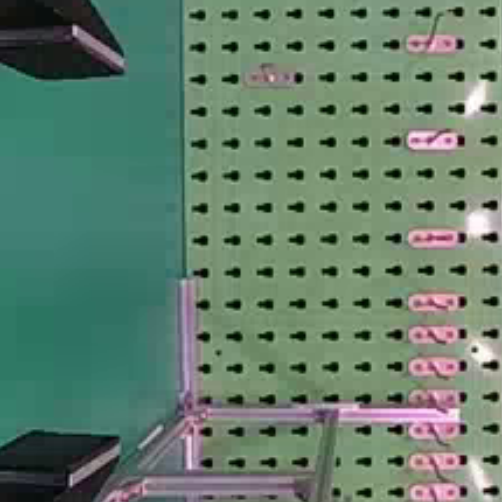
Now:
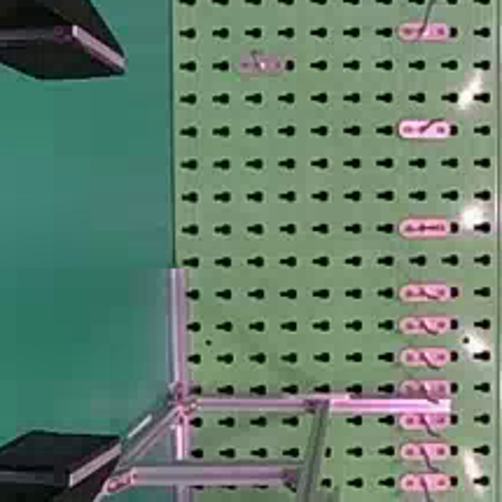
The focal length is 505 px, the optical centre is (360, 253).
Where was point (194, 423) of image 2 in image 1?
[204, 433]
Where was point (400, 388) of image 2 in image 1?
[409, 398]
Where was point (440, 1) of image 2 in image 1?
[446, 13]
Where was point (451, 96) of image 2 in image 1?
[458, 107]
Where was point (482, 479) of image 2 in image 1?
[491, 489]
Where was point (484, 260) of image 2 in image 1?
[492, 269]
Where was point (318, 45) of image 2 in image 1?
[327, 58]
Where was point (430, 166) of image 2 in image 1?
[438, 177]
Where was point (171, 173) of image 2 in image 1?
[182, 185]
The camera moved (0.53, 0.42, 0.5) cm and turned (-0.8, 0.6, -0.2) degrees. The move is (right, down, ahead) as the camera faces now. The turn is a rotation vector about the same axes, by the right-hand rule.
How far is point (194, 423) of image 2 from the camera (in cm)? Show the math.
In image 1: (204, 433)
Lens distortion: small
Without the rotation = (204, 433) rotated by (0.8, -0.6, 0.2) degrees = (198, 425)
Disparity in x = 198 - 194 = 4 px, too small to triangulate
Depth ≈ 77.9 cm
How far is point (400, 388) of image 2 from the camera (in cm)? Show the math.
In image 1: (409, 398)
Lens distortion: small
Without the rotation = (409, 398) rotated by (0.8, -0.6, 0.2) degrees = (403, 390)
Disparity in x = 403 - 400 = 3 px, too small to triangulate
Depth ≈ 77.6 cm
